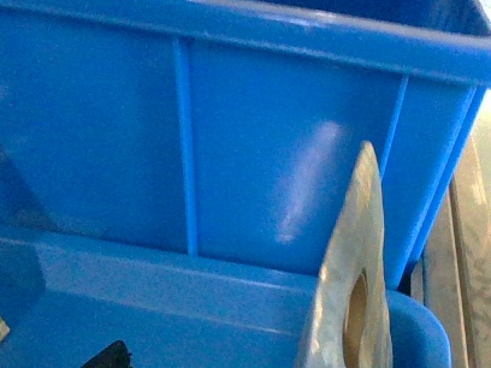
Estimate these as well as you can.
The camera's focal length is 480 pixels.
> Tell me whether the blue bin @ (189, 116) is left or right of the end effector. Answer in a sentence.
I'd say left.
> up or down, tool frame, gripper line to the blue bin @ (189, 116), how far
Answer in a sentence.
Moving 13 mm up aligns it.
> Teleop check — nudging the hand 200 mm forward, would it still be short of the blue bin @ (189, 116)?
No.
